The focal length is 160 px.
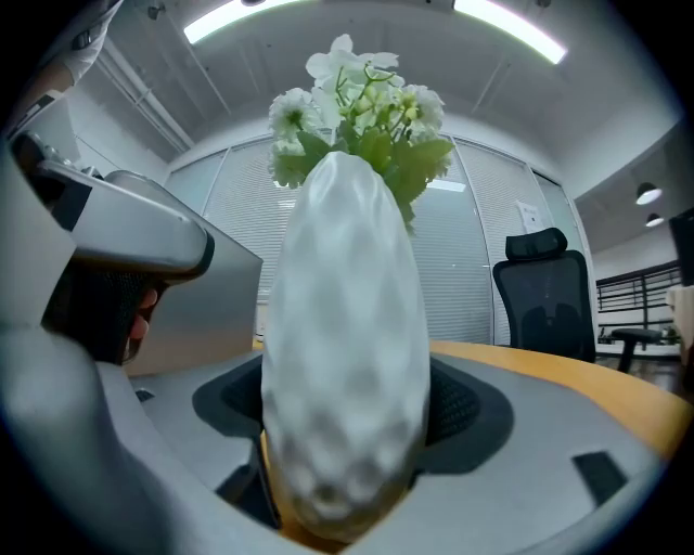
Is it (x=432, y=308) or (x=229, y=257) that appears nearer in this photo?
(x=229, y=257)

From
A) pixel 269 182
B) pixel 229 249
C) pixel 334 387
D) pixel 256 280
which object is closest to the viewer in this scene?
pixel 334 387

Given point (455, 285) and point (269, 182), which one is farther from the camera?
point (269, 182)

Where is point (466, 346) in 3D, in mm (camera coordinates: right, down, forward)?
(368, 226, 418)

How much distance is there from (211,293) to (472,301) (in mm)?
1156

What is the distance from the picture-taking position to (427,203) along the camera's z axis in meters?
0.976

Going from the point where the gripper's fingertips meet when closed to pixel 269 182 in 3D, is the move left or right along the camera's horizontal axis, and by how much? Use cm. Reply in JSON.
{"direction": "left", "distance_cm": 59.1}

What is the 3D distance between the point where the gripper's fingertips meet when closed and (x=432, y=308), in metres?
0.901

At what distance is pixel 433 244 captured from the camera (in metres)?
0.922

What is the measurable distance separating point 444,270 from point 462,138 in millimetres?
1370

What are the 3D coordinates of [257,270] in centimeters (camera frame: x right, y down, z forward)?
(-20.3, -0.7, 33.9)

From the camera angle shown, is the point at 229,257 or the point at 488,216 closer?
the point at 229,257

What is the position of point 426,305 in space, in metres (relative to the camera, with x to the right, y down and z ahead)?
(0.442, 0.179, 0.861)

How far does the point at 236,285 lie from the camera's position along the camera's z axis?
0.264 metres

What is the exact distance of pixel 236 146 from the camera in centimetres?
120.9

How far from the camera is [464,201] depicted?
969mm

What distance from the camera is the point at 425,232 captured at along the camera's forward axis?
93.9cm

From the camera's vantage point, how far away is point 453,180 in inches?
39.62

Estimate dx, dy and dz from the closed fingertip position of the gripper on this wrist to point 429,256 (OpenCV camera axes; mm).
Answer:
(493, -155, 804)

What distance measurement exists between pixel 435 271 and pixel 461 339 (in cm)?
43.7

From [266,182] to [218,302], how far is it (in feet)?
4.006

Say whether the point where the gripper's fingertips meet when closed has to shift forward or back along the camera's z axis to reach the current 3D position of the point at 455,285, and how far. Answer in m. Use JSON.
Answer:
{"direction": "forward", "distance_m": 0.762}

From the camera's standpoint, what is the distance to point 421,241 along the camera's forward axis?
3.052 feet

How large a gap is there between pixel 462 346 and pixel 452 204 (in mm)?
958

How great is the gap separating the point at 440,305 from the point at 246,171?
5.761ft

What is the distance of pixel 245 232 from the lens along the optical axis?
1.008 meters

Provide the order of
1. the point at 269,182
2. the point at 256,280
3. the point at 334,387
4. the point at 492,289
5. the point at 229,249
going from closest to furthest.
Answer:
the point at 334,387 < the point at 229,249 < the point at 256,280 < the point at 492,289 < the point at 269,182
